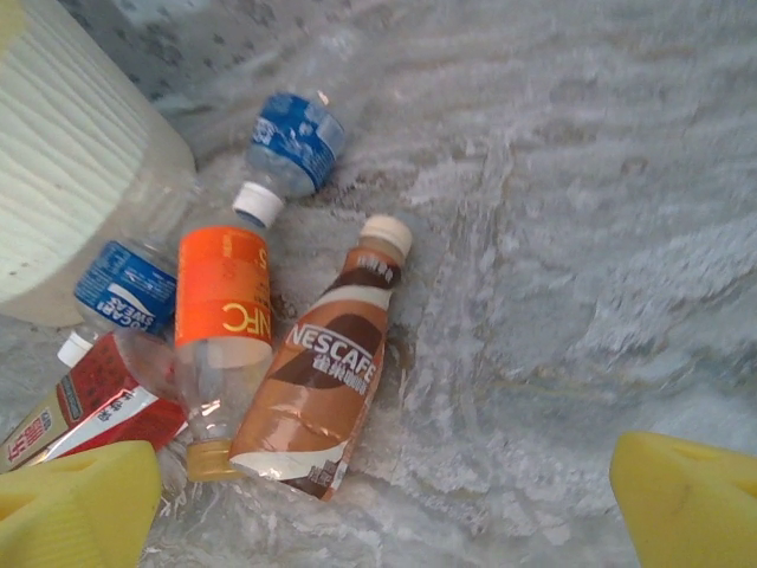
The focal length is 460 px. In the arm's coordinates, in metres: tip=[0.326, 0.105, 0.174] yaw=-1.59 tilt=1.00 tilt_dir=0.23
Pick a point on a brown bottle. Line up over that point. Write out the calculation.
Brown bottle: at (301, 426)
Spot straight below the gripper: (506, 504)
Error right in the picture ≈ -0.082 m
Error up in the picture ≈ 0.033 m
Picture right, in the arm's axes = (cos(yaw), sin(yaw)) = (cos(-1.59), sin(-1.59)) = (-0.019, -1.000)
Picture up, in the arm's axes = (-sin(yaw), cos(yaw)) = (1.000, -0.019)
Move = error right * picture right + error up * picture up = -0.082 * (-0.019, -1.000) + 0.033 * (1.000, -0.019) = (0.035, 0.081) m
Goal = tip + move = (0.326, 0.105) + (0.035, 0.081) = (0.361, 0.186) m
Length of the move = sqrt(0.035^2 + 0.081^2) = 0.088 m
Lined up to begin with (within 0.02 m)? 0.088 >= 0.02, so no
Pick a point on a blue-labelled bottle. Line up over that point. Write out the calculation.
Blue-labelled bottle: at (127, 286)
Spot straight below the gripper: (506, 504)
Error right in the picture ≈ -0.222 m
Error up in the picture ≈ 0.138 m
Picture right, in the arm's axes = (cos(yaw), sin(yaw)) = (cos(-1.59), sin(-1.59)) = (-0.019, -1.000)
Picture up, in the arm's axes = (-sin(yaw), cos(yaw)) = (1.000, -0.019)
Move = error right * picture right + error up * picture up = -0.222 * (-0.019, -1.000) + 0.138 * (1.000, -0.019) = (0.142, 0.219) m
Goal = tip + move = (0.326, 0.105) + (0.142, 0.219) = (0.468, 0.324) m
Length of the move = sqrt(0.142^2 + 0.219^2) = 0.261 m
Lined up to begin with (within 0.02 m)? 0.261 >= 0.02, so no
